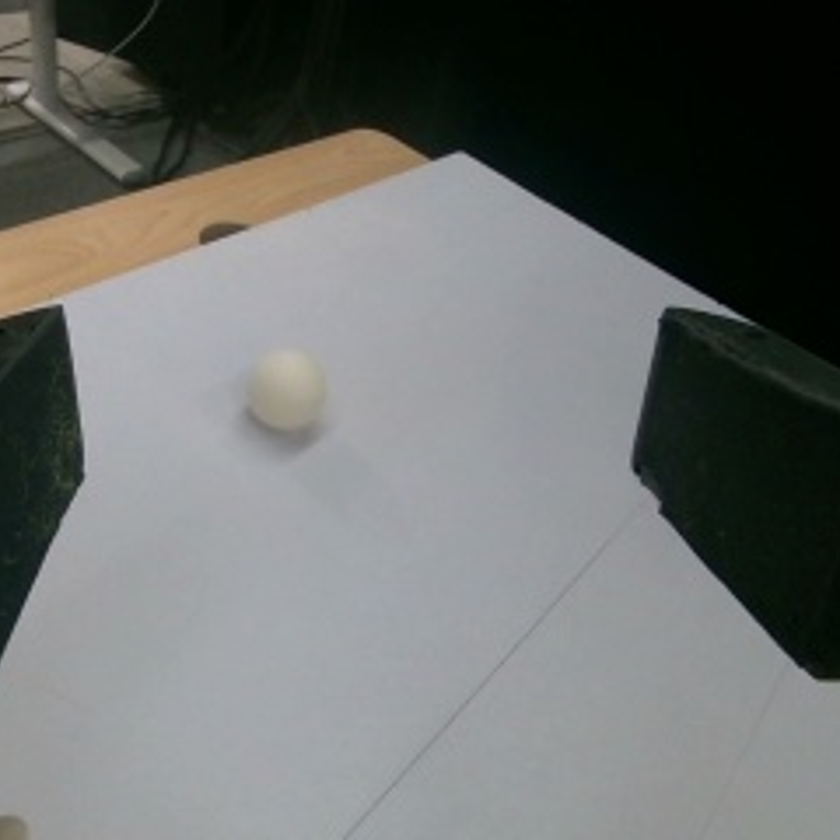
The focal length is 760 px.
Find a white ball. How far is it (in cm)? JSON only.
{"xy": [288, 383], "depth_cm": 36.5}
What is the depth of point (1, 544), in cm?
8.3
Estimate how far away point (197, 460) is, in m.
0.36
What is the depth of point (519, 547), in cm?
36.4
